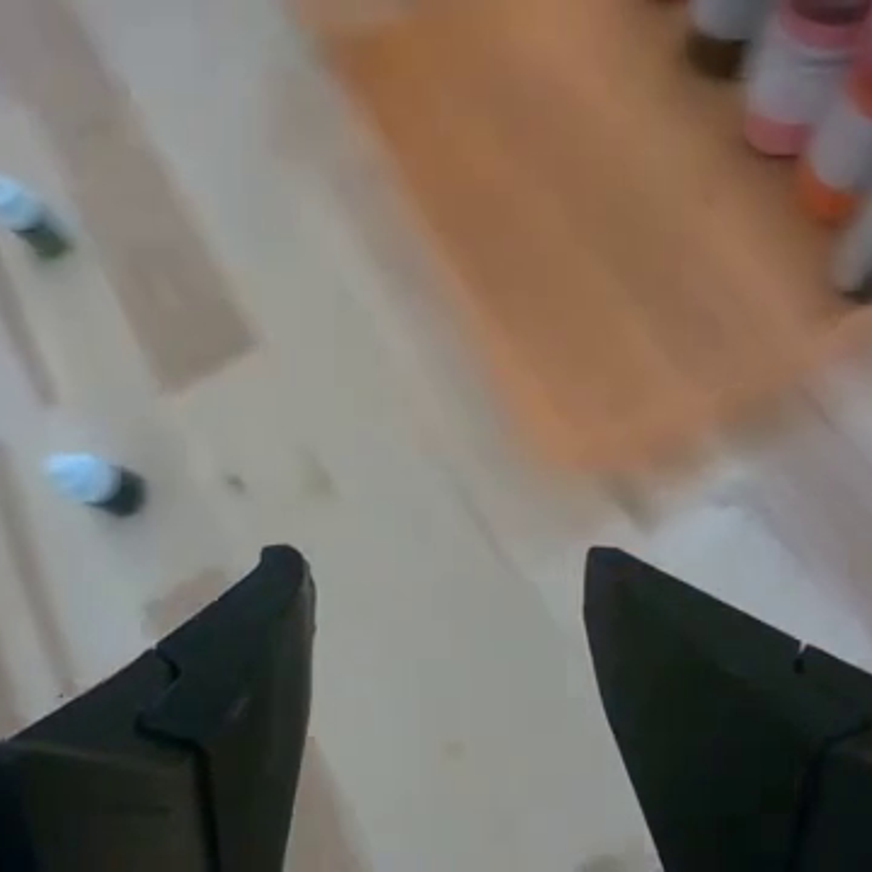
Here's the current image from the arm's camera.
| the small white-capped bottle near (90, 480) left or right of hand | Left |
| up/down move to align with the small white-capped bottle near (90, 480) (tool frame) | Down: 0.059 m |
